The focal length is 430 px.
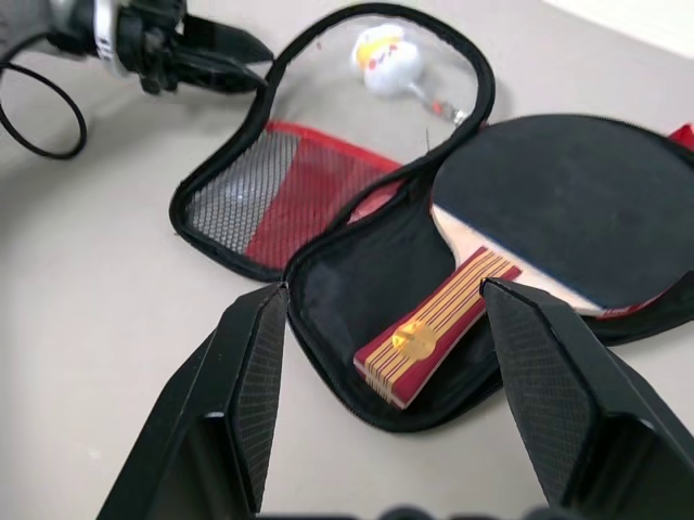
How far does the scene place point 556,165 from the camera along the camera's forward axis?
27.5 centimetres

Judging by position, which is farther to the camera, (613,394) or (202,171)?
(202,171)

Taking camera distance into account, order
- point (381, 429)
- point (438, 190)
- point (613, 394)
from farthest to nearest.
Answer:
point (438, 190)
point (381, 429)
point (613, 394)

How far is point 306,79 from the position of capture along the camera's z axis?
14.92 inches

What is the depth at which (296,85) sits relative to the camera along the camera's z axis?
375 millimetres

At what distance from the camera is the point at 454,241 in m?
0.245

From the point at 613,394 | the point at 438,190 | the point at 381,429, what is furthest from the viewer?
the point at 438,190

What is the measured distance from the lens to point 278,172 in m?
0.307

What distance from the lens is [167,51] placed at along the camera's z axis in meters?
0.310

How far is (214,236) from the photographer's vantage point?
282 millimetres

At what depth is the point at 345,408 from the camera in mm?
217

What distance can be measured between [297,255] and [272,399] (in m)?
0.164

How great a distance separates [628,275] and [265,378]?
220 mm

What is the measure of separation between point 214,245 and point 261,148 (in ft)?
0.302

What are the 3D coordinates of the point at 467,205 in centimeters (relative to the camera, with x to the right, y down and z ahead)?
(7.6, -3.3, 26.0)

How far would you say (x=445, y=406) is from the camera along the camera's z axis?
0.198 meters

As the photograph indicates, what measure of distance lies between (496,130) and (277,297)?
10.03 inches

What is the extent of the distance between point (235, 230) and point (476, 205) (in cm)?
15.5

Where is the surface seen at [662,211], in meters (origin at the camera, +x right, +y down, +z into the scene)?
(0.185, -0.028, 0.245)

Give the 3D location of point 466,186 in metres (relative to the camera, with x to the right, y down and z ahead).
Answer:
(0.078, -0.046, 0.268)

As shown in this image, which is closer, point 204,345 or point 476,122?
point 204,345

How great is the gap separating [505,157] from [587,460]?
0.248 metres

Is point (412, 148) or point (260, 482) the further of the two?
point (412, 148)
